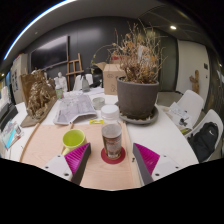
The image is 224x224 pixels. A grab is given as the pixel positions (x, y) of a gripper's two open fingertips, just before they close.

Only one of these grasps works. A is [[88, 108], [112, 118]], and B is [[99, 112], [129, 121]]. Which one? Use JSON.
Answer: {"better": "B", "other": "finger_hits_object"}

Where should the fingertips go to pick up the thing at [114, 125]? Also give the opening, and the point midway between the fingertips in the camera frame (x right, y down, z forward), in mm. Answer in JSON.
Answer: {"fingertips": [[97, 121], [123, 120]], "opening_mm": 60, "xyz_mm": [-5, 22, 202]}

